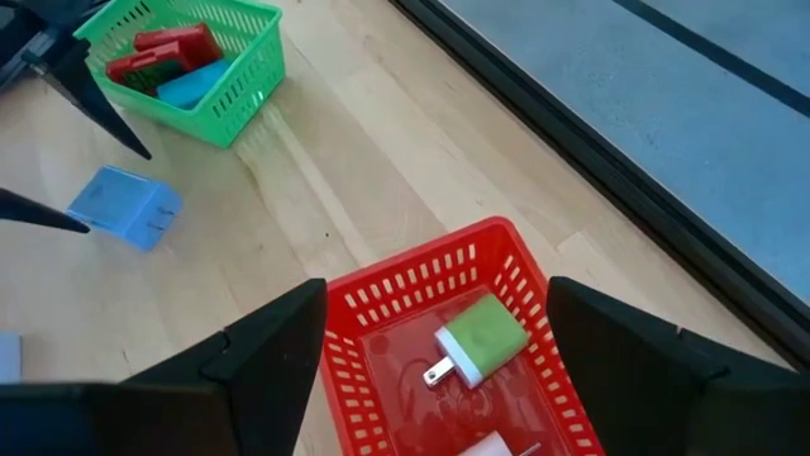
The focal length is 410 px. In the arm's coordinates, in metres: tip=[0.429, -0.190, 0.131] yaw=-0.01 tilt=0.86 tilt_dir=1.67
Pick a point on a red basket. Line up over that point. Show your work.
Red basket: pixel (403, 373)
Where the gripper would land: (453, 374)
Offset right in the image ≈ -0.029 m
Offset up in the image ≈ 0.003 m
Image right, in the arm's axes = (cos(yaw), sin(yaw)) = (cos(-0.01), sin(-0.01)) = (1.000, -0.010)
Image up, in the arm's axes = (-sin(yaw), cos(yaw)) = (0.010, 1.000)
Move = offset right * image right + offset up * image up = -0.029 * (1.000, -0.010) + 0.003 * (0.010, 1.000) = (-0.029, 0.003) m
New position = tip + move = (0.429, -0.190) + (-0.029, 0.003) = (0.400, -0.187) m
Length of the move = sqrt((-0.029)^2 + 0.003^2) = 0.029 m
Already lined up (within 0.02 m)? 0.029 >= 0.02, so no
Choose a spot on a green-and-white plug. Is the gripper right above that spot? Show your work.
Green-and-white plug: pixel (480, 340)
Where the gripper would land: (453, 374)
Offset right in the image ≈ 0.015 m
Offset up in the image ≈ 0.014 m
Image right, in the arm's axes = (cos(yaw), sin(yaw)) = (cos(-0.01), sin(-0.01)) = (1.000, -0.010)
Image up, in the arm's axes = (-sin(yaw), cos(yaw)) = (0.010, 1.000)
Move = offset right * image right + offset up * image up = 0.015 * (1.000, -0.010) + 0.014 * (0.010, 1.000) = (0.015, 0.014) m
New position = tip + move = (0.429, -0.190) + (0.015, 0.014) = (0.444, -0.176) m
Length of the move = sqrt(0.015^2 + 0.014^2) = 0.021 m
Lined up (within 0.02 m)? 0.021 >= 0.02, so no
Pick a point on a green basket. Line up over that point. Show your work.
Green basket: pixel (189, 62)
Where the gripper would land: (453, 374)
Offset right in the image ≈ -0.210 m
Offset up in the image ≈ 0.250 m
Image right, in the arm's axes = (cos(yaw), sin(yaw)) = (cos(-0.01), sin(-0.01)) = (1.000, -0.010)
Image up, in the arm's axes = (-sin(yaw), cos(yaw)) = (0.010, 1.000)
Move = offset right * image right + offset up * image up = -0.210 * (1.000, -0.010) + 0.250 * (0.010, 1.000) = (-0.207, 0.252) m
New position = tip + move = (0.429, -0.190) + (-0.207, 0.252) = (0.222, 0.062) m
Length of the move = sqrt((-0.207)^2 + 0.252^2) = 0.326 m
Already lined up (within 0.02 m)? 0.326 >= 0.02, so no
